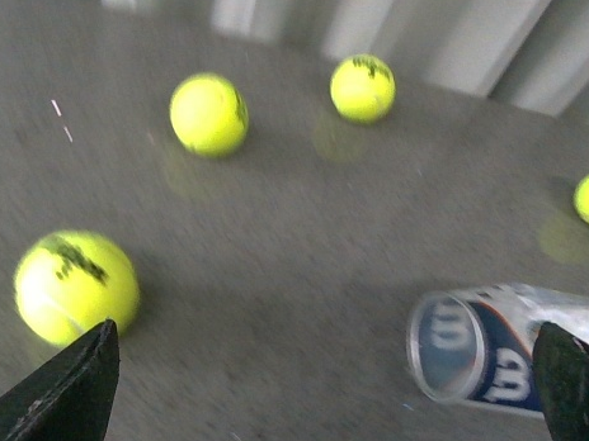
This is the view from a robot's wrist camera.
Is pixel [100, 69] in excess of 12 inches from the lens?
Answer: Yes.
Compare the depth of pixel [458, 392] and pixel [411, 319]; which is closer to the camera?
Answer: Pixel [458, 392].
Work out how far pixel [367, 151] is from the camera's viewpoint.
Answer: 21.7 inches.
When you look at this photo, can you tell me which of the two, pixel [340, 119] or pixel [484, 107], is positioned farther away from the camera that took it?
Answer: Pixel [484, 107].
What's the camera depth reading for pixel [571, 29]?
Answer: 25.8 inches.
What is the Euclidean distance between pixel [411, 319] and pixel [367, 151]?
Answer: 8.3 inches.
